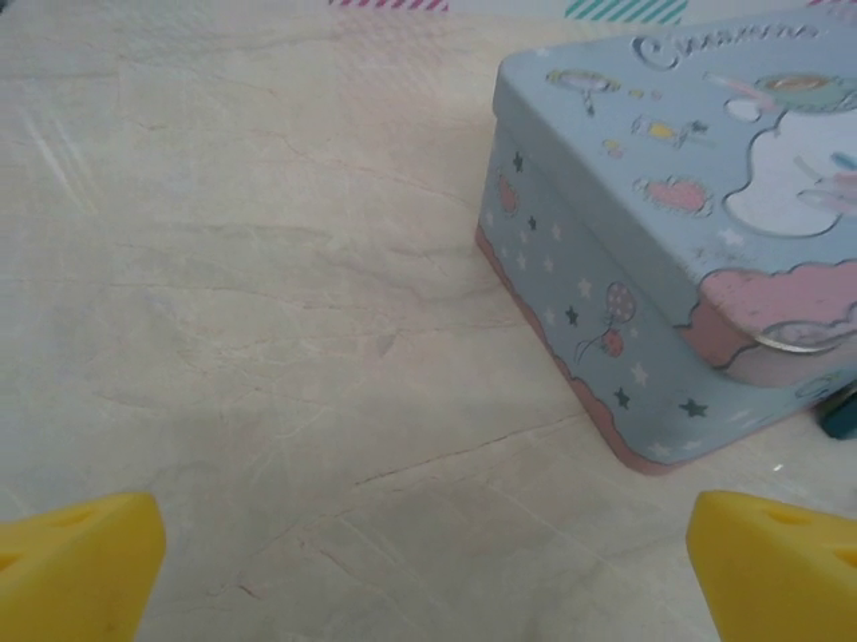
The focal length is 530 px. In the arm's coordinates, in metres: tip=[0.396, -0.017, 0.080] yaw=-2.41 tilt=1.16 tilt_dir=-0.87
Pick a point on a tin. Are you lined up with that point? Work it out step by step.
Tin: pixel (643, 241)
Where the gripper would land, going straight down: (409, 602)
Error right in the picture ≈ 0.053 m
Error up in the picture ≈ 0.064 m
Picture right, in the arm's axes = (cos(yaw), sin(yaw)) = (cos(-2.41), sin(-2.41)) = (-0.744, -0.668)
Picture up, in the arm's axes = (-sin(yaw), cos(yaw)) = (0.668, -0.744)
Move = error right * picture right + error up * picture up = 0.053 * (-0.744, -0.668) + 0.064 * (0.668, -0.744) = (0.003, -0.083) m
Goal = tip + move = (0.396, -0.017) + (0.003, -0.083) = (0.399, -0.100) m
Distance to move = sqrt(0.003^2 + (-0.083)^2) = 0.083 m
Lined up (within 0.02 m)? 0.083 >= 0.02, so no
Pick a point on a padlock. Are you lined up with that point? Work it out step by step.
Padlock: pixel (844, 413)
Where the gripper would land, going straight down: (409, 602)
Error right in the picture ≈ 0.141 m
Error up in the picture ≈ 0.054 m
Picture right, in the arm's axes = (cos(yaw), sin(yaw)) = (cos(-2.41), sin(-2.41)) = (-0.744, -0.668)
Picture up, in the arm's axes = (-sin(yaw), cos(yaw)) = (0.668, -0.744)
Move = error right * picture right + error up * picture up = 0.141 * (-0.744, -0.668) + 0.054 * (0.668, -0.744) = (-0.069, -0.134) m
Goal = tip + move = (0.396, -0.017) + (-0.069, -0.134) = (0.327, -0.151) m
Distance to move = sqrt((-0.069)^2 + (-0.134)^2) = 0.151 m
Lined up (within 0.02 m)? 0.151 >= 0.02, so no
